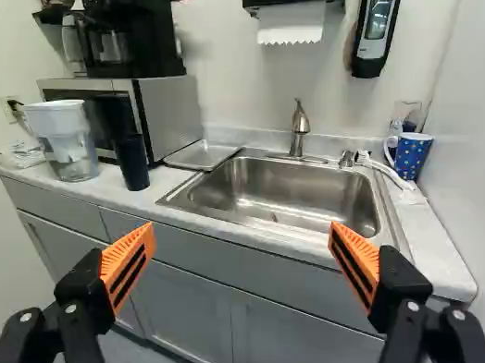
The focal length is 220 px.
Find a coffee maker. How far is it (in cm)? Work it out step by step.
Pixel: (125, 25)
Edge pixels: (78, 30), (171, 10)
Apparent size = √((171 - 78)² + (30 - 10)²) = 95 px
Physical size ≈ 35.3 cm
Distance = focal length · physical size / apparent size = 220 · 35.3 / 95 = 81.7 cm
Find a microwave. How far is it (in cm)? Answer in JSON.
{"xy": [154, 108], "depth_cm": 77.8}
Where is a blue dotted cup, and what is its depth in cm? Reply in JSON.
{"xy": [413, 148], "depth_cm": 67.1}
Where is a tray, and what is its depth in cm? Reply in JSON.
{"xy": [204, 155], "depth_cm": 96.6}
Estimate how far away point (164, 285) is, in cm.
75.1
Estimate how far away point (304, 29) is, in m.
0.653
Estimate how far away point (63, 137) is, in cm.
67.5
